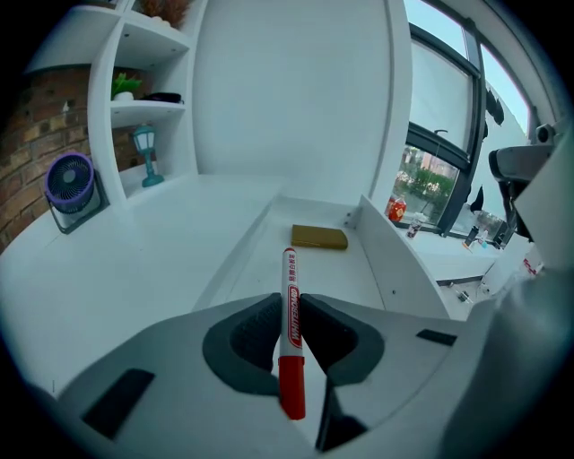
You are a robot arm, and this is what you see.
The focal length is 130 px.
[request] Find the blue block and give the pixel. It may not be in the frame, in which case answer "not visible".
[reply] not visible
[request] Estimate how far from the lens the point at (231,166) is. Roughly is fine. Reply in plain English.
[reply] Approximately 546mm.
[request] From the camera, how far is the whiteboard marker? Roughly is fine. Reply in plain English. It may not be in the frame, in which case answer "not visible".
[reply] Close to 86mm.
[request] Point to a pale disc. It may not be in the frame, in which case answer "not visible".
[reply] not visible
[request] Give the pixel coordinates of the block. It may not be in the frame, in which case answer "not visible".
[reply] (317,237)
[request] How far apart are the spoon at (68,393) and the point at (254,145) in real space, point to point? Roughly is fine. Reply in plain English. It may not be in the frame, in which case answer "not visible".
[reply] not visible
